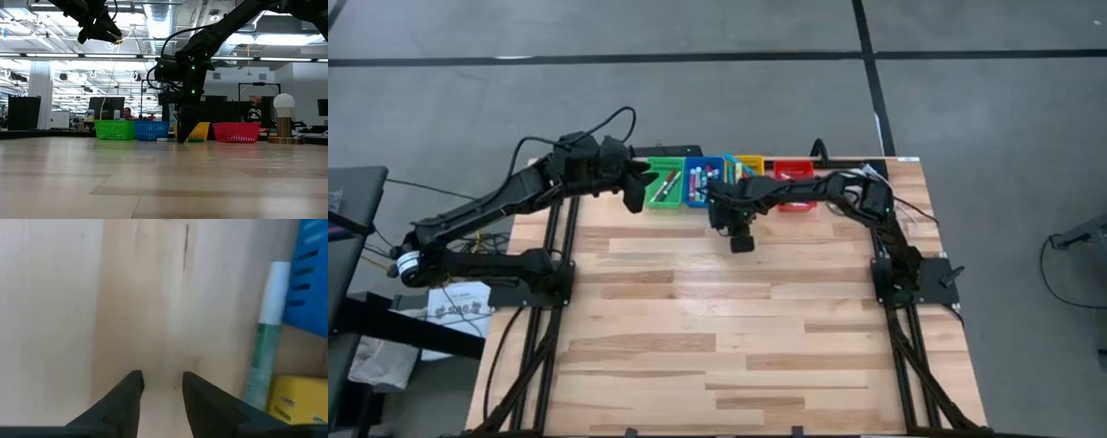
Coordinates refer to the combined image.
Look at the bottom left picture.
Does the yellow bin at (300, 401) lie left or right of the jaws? Right.
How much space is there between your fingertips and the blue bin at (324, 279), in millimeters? 82 millimeters.
